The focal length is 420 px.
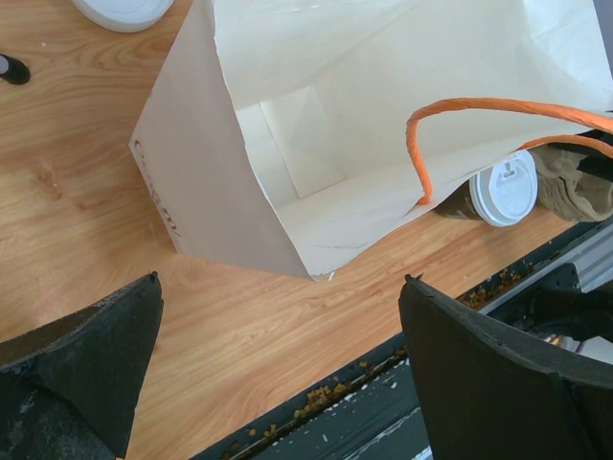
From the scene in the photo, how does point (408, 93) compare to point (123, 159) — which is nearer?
point (408, 93)

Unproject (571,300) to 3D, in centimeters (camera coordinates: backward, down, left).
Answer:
(-55.5, 9.2, -34.6)

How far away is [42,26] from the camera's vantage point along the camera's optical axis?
0.338 m

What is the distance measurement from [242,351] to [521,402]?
36.6 cm

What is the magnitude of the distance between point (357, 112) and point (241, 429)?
344 mm

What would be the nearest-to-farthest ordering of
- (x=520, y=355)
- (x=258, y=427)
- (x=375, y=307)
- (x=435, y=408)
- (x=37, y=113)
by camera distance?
(x=520, y=355) < (x=435, y=408) < (x=37, y=113) < (x=258, y=427) < (x=375, y=307)

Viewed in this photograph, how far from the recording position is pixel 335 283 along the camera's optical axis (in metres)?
0.467

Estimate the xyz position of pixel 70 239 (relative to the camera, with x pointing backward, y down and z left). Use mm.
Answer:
(-344, 8, 204)

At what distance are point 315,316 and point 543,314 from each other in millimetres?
346

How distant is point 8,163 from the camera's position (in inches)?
12.79

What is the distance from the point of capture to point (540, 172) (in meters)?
0.515

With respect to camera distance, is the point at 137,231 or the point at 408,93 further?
the point at 137,231

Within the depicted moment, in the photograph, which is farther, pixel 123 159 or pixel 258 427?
pixel 258 427

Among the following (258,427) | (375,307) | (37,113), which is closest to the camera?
(37,113)

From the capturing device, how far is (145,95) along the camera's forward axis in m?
0.376

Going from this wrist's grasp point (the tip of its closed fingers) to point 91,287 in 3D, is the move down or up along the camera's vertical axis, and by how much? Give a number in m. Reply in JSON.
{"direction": "down", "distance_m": 0.031}

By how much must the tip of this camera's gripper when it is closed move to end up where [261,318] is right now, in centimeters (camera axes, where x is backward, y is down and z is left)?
(-27.5, 7.2, 3.8)

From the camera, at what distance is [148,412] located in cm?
37.1

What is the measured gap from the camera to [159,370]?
0.377 metres

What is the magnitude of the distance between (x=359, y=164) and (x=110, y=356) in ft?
1.308

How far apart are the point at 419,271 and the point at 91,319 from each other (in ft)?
1.540

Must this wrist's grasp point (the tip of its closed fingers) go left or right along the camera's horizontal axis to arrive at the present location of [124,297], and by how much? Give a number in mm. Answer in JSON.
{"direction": "left", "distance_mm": 41}

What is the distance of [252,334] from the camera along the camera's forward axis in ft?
1.376

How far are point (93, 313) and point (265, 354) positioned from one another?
34.4 cm

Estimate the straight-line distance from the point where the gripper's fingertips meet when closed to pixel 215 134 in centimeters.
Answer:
6.9

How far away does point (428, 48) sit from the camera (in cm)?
30.8

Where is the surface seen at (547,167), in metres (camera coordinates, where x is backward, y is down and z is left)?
(-0.528, -0.078, -0.298)
